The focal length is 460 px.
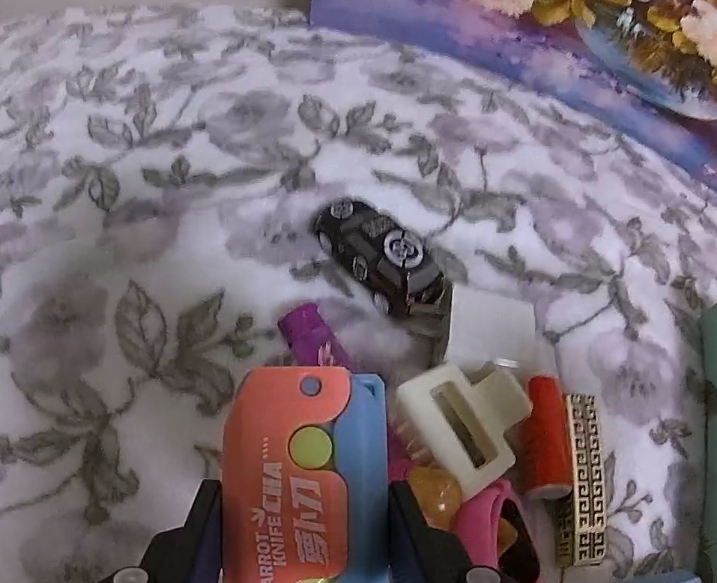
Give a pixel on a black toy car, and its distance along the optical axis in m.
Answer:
(377, 252), 0.211 m

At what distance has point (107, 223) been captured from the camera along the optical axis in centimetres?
23.3

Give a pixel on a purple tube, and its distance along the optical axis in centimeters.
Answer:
[314, 340], 19.8 centimeters

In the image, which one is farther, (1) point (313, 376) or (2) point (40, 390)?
(2) point (40, 390)

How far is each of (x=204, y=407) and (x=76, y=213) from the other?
0.493 feet

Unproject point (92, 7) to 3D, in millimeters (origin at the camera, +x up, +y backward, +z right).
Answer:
(363, -411, -295)

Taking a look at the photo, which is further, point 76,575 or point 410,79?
point 410,79

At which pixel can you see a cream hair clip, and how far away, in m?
(461,427), 0.176 m

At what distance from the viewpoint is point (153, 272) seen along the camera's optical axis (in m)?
0.218

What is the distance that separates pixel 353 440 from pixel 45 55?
487 millimetres

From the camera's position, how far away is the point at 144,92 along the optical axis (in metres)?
0.306

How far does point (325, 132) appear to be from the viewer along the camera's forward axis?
29.2 cm

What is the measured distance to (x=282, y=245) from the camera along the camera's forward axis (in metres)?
0.237

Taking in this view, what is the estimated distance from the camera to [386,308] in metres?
0.220

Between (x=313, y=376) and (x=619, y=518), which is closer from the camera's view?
(x=313, y=376)

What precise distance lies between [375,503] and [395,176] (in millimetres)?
215

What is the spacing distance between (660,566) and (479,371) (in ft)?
0.498

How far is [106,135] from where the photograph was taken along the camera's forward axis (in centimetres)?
27.6

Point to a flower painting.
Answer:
[602, 10]

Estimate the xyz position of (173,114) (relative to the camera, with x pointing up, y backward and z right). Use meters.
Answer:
(0.131, -0.292, -0.125)

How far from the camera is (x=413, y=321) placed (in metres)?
0.217
